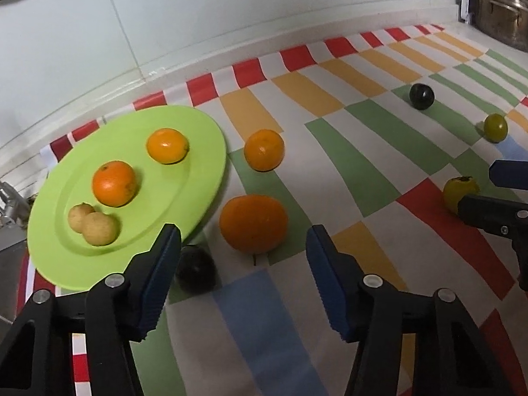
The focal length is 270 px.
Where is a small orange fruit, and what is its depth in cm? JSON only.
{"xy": [114, 185], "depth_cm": 19.6}
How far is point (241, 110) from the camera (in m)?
0.285
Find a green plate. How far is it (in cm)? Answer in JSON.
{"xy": [177, 195], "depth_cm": 20.3}
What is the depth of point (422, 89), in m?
0.215
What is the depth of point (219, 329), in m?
0.129
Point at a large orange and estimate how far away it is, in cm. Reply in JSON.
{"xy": [251, 222], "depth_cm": 14.3}
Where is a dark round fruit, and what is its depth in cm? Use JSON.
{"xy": [420, 93], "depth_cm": 21.6}
